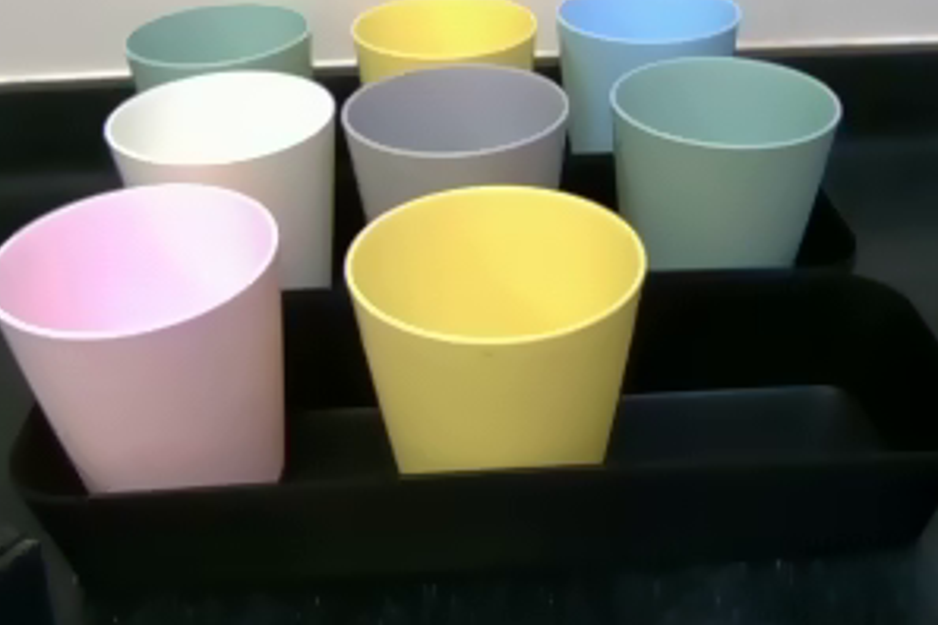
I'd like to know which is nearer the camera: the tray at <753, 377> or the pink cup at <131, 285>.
The pink cup.
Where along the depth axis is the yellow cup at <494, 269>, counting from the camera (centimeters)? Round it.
About 29 cm.
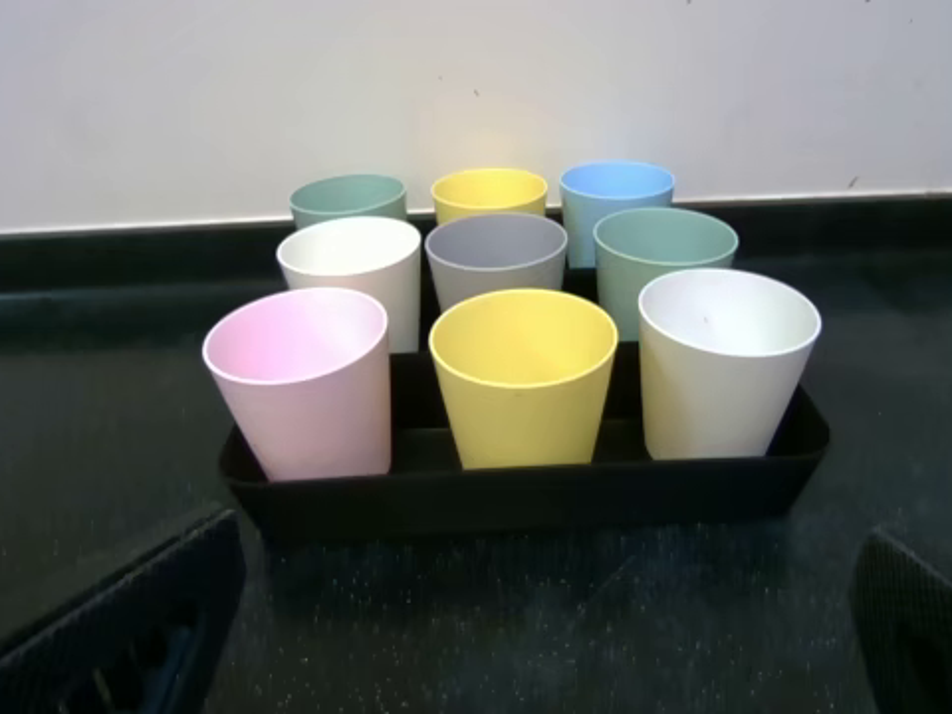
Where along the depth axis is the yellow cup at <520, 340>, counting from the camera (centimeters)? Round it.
About 29 cm.
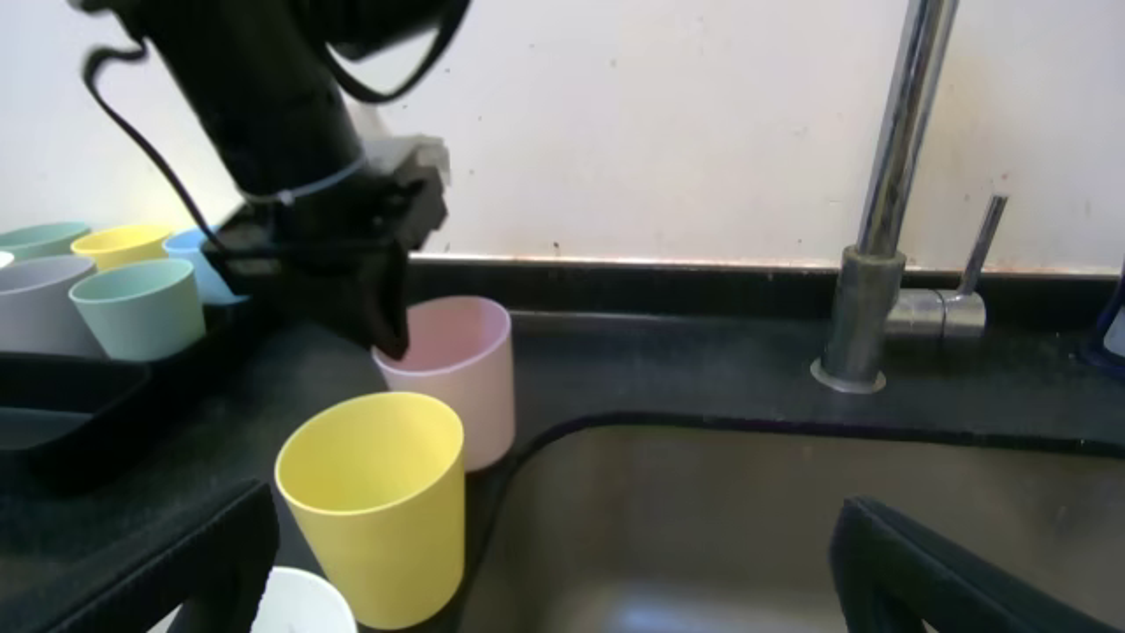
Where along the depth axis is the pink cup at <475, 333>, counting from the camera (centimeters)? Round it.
About 35 cm.
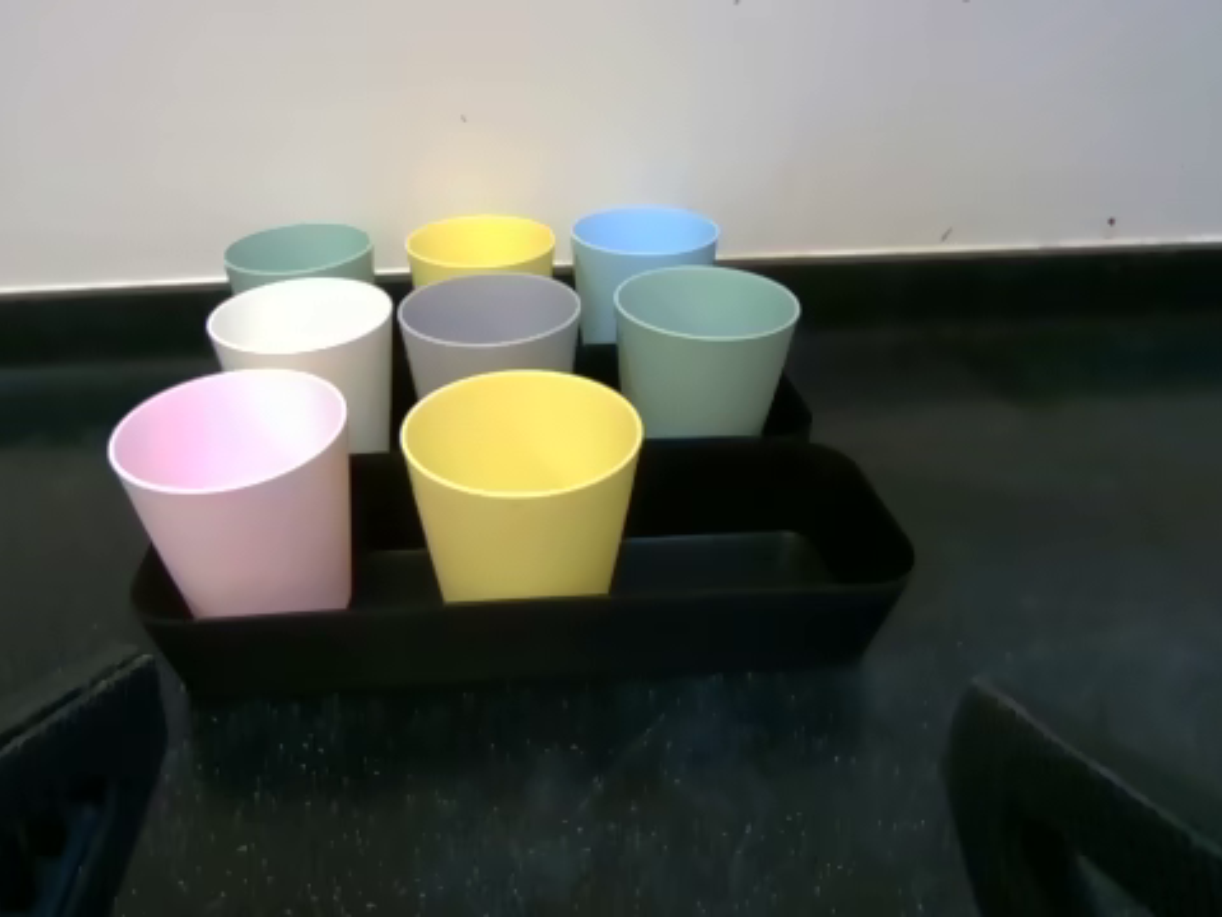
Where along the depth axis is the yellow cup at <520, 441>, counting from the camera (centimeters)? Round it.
About 29 cm.
